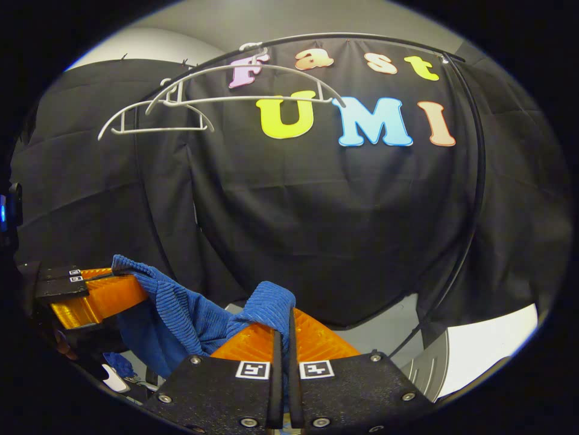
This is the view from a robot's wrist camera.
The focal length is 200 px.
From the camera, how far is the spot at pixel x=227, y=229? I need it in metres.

Somewhere near 1.091m.

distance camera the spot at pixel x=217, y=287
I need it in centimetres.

121.7cm or so.

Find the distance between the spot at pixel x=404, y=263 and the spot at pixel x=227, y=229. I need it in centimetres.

It's about 104.7cm.

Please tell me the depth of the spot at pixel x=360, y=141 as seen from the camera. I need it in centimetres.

Estimated at 77.3cm.

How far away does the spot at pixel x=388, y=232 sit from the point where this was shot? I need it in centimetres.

The depth is 83.9cm.

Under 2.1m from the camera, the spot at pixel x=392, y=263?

Yes

